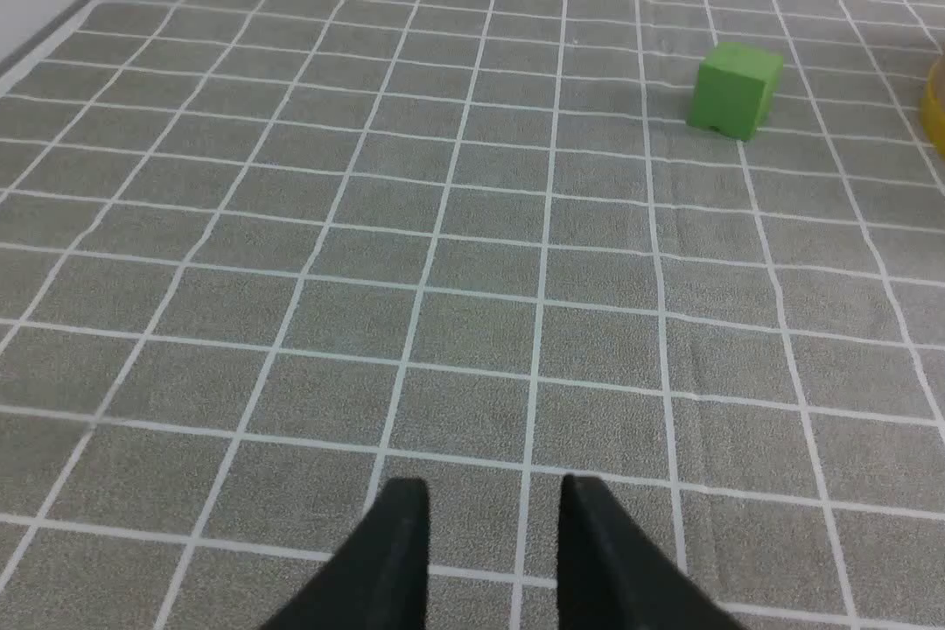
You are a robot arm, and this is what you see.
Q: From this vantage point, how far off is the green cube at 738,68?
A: around 39.3cm
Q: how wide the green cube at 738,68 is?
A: around 3.7cm
